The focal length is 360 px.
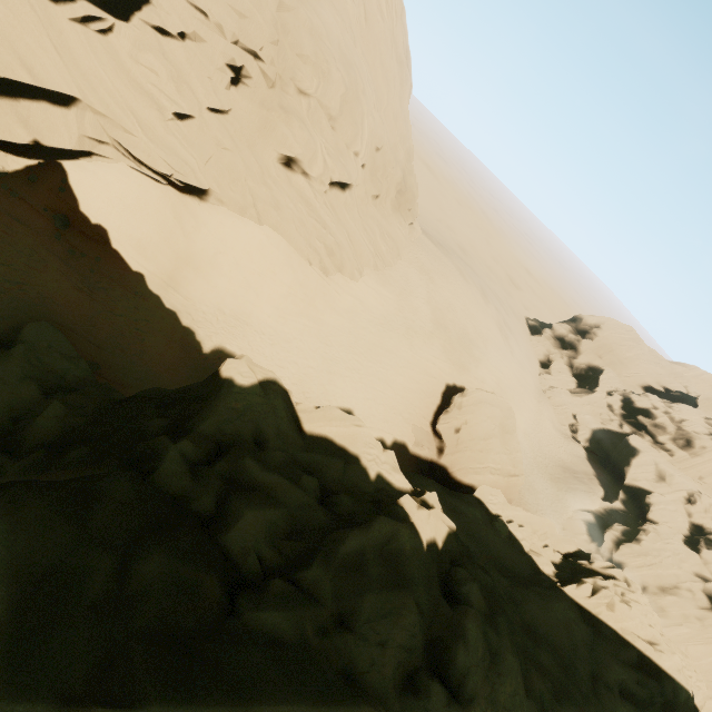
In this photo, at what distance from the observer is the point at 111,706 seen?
277cm

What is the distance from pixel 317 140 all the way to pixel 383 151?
10.2 metres

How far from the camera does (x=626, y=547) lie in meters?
34.5

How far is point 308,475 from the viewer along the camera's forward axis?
326 inches

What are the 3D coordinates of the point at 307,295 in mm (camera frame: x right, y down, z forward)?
(-3681, -4612, 27078)

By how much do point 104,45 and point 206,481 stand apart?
67.4 feet

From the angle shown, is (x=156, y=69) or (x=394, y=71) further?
(x=394, y=71)

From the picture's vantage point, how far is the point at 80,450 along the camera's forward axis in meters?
8.00

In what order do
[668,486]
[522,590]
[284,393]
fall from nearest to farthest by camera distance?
[284,393], [522,590], [668,486]

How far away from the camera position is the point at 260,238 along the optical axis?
79.0 feet

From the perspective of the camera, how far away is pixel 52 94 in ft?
48.4

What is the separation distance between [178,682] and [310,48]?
27473mm

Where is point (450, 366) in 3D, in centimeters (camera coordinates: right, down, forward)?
(961, 108, 3641)

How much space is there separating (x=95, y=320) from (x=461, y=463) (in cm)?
2552

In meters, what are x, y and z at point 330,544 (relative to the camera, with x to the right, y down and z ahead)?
(-0.44, 3.34, 6.30)

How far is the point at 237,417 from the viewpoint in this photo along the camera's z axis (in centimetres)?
862

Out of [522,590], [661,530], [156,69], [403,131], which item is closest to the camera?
[522,590]

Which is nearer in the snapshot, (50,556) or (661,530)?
(50,556)

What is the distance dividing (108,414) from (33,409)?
11.1ft

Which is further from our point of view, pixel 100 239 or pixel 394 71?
pixel 394 71

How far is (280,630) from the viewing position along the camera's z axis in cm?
492

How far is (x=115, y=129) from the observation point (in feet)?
56.0

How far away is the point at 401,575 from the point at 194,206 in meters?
22.3
